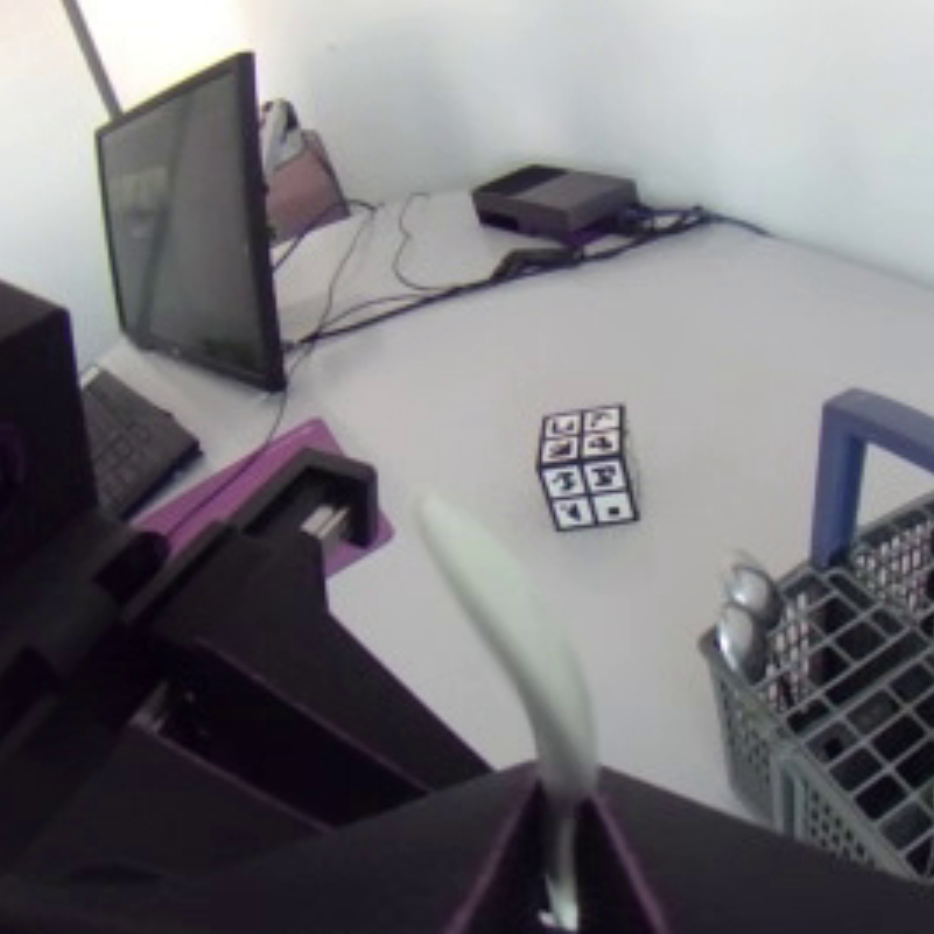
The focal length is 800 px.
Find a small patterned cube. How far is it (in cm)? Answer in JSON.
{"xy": [582, 435], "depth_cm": 54.5}
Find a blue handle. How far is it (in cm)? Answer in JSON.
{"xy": [862, 421], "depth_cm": 25.6}
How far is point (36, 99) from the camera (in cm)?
168.6
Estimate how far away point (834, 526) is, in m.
0.311
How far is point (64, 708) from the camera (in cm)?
10.7
